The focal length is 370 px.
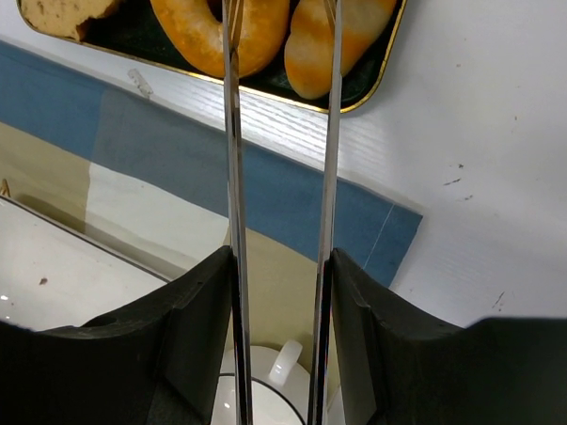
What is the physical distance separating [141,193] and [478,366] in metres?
0.316

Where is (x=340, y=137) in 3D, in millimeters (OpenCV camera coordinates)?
(41, -53, 260)

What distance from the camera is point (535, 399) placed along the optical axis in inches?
1.14

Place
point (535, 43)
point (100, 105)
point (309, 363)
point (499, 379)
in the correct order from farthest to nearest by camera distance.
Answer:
point (100, 105), point (309, 363), point (535, 43), point (499, 379)

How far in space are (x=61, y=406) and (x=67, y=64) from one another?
36.1cm

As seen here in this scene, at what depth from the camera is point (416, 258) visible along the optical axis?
255 mm

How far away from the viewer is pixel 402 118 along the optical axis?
0.244 metres

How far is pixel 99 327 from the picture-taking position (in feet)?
0.230

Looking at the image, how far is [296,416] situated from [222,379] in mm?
60

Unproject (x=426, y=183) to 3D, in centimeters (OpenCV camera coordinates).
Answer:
(9.7, -1.9, 24.6)

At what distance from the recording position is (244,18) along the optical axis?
22.4 cm

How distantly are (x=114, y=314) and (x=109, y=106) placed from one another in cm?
27.1

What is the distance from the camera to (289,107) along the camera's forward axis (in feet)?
0.881

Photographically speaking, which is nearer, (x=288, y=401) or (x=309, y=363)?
(x=288, y=401)

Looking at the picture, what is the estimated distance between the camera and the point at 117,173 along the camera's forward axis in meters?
0.319

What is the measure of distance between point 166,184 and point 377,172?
169mm

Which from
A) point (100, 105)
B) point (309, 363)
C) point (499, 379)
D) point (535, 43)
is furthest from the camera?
point (100, 105)

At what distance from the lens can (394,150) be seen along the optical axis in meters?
0.249

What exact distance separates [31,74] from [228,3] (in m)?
0.213

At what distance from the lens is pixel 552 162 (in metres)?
0.219

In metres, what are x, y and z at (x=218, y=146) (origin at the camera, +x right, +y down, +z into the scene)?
(-0.049, -0.050, 0.280)

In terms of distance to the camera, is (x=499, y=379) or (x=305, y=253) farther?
(x=305, y=253)

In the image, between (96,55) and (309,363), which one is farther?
(96,55)
